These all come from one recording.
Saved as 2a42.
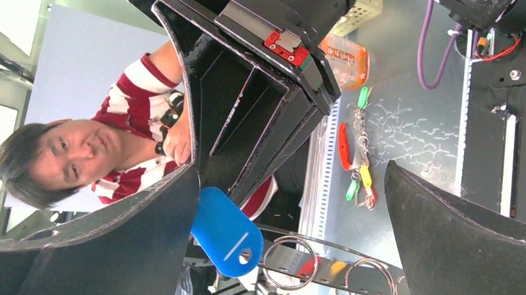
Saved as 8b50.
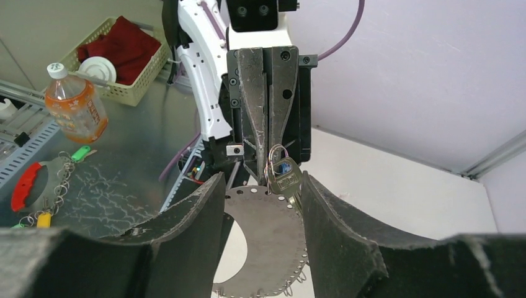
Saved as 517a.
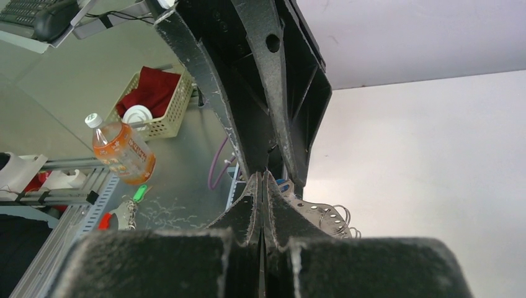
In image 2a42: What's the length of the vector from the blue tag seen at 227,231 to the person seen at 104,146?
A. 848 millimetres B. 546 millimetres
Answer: A. 848 millimetres
